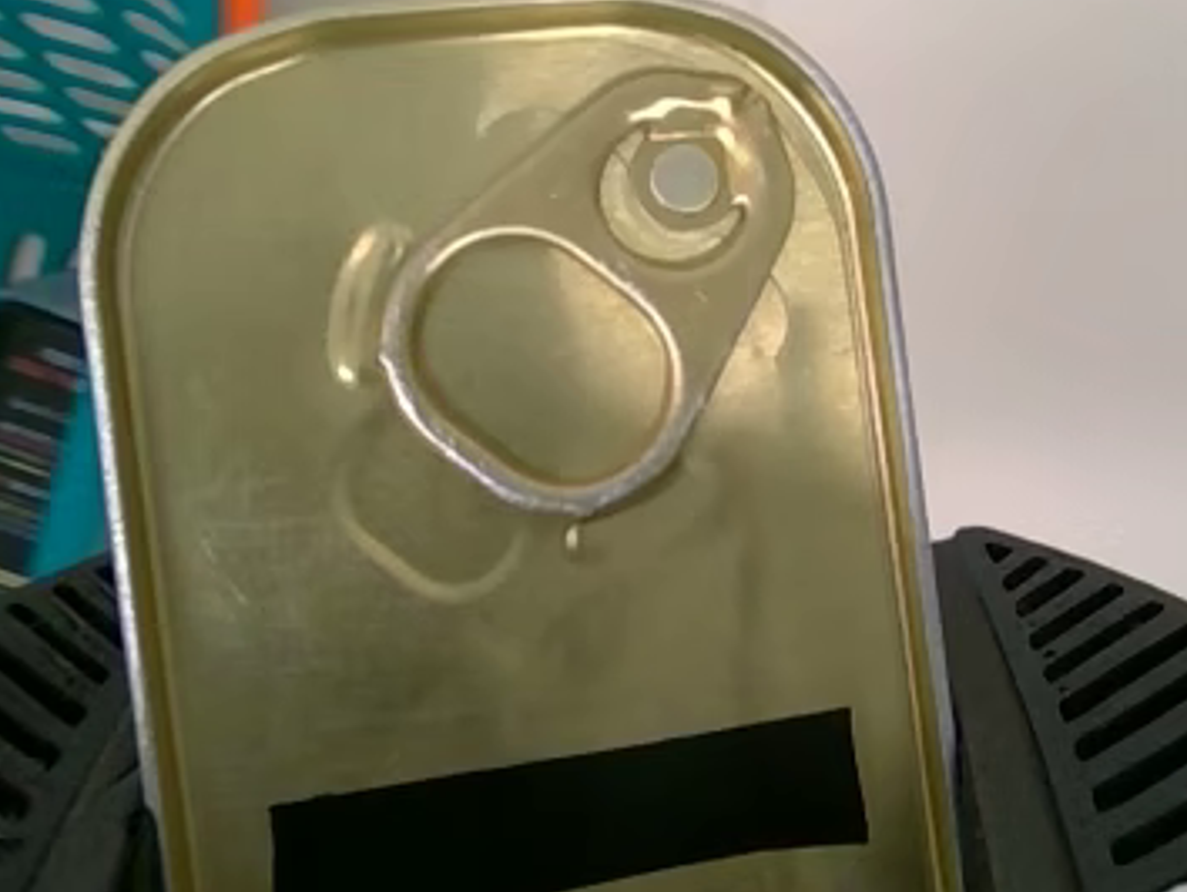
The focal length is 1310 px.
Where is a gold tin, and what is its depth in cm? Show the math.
Location: (518, 521)
Endpoints: (137, 698), (926, 603)
Size in pixels = √((926 − 137)² + (698 − 603)²) = 795 px
Physical size ≈ 5.6 cm
Depth = focal length × physical size ÷ size in pixels = 1310 × 5.6 ÷ 795 = 9.2 cm
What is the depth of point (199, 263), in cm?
9.1
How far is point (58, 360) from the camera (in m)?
0.377
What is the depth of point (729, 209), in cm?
9.7
